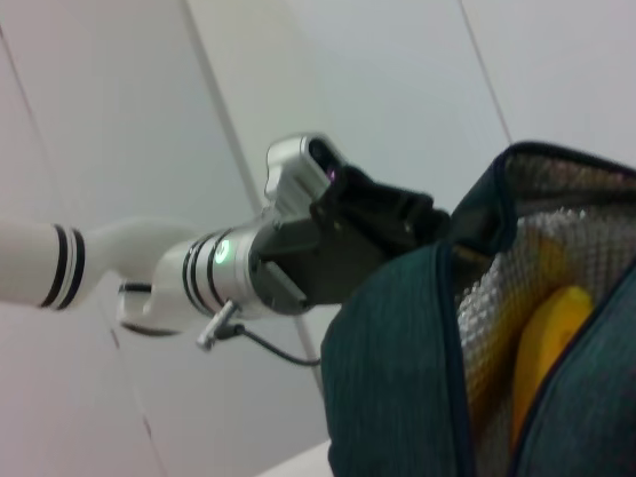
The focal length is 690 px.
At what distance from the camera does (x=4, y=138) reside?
1.334 m

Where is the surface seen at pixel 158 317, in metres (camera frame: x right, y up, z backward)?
(-0.113, -0.056, -0.491)

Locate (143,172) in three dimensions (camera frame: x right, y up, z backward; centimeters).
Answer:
(-34.7, 13.2, -138.7)

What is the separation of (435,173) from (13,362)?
0.904 m

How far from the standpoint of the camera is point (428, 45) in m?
0.786

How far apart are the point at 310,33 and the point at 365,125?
0.548ft

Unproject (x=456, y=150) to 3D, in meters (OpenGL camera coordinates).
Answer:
(0.161, 0.102, -0.802)

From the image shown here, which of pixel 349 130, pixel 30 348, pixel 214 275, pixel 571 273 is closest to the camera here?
pixel 571 273

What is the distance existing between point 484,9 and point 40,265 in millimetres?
487

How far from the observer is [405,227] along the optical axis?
31.6cm

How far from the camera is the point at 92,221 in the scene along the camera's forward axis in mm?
1357

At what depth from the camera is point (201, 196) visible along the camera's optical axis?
1.409 m

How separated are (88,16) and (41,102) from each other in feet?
0.648

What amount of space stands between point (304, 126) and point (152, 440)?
68.5 cm

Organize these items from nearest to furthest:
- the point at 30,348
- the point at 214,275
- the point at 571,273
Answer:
1. the point at 571,273
2. the point at 214,275
3. the point at 30,348

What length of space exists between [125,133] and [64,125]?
11.3cm

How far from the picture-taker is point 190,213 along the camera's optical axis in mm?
1402

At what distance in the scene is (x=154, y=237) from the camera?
50.2 cm

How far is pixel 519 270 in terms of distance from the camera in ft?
0.948

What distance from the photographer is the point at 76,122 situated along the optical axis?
1367 mm

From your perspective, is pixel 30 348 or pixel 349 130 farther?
pixel 30 348

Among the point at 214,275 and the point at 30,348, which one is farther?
the point at 30,348

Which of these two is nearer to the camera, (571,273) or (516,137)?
(571,273)
